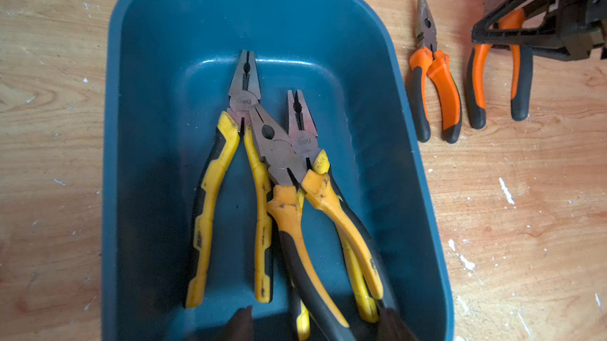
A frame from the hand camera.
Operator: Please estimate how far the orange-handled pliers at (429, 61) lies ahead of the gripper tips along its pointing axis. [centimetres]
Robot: 19.6 cm.
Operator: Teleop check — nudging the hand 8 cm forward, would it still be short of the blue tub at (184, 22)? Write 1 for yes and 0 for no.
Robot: 1
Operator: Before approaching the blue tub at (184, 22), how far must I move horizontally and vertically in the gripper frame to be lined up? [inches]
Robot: Left by 3.3 in, then up by 4.1 in.
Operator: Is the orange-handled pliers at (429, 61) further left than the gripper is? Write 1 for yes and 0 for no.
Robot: 0
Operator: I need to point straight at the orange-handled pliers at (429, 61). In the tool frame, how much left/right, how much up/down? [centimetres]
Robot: Right by 11.4 cm, then up by 8.1 cm.
